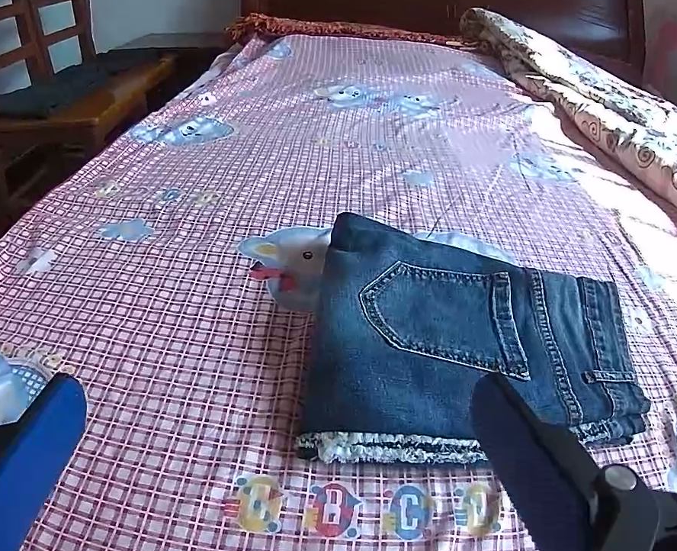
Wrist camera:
Input: Where in the image do you see the bed, and how far from the camera (in mm)? Answer in JSON.
Output: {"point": [154, 316], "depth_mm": 389}
Input: Find the distance between the spot at pixel <140, 74> and the camera. (Unit: mm) A rough figure will do. Answer in JSON.
Output: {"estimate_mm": 1224}
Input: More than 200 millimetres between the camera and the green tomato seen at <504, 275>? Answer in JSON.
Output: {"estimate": null}
